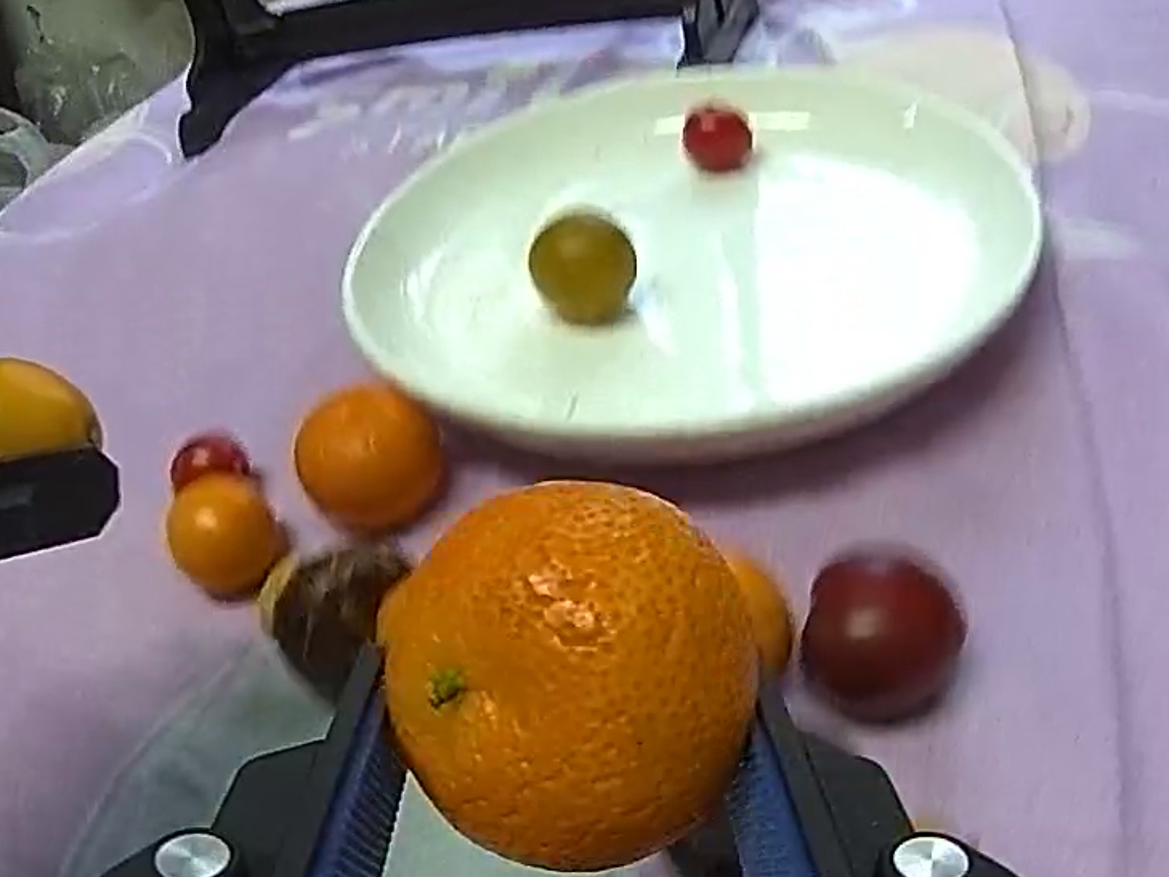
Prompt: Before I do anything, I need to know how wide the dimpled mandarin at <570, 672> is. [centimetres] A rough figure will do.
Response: 4cm

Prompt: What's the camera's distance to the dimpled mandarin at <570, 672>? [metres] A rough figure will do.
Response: 0.10m

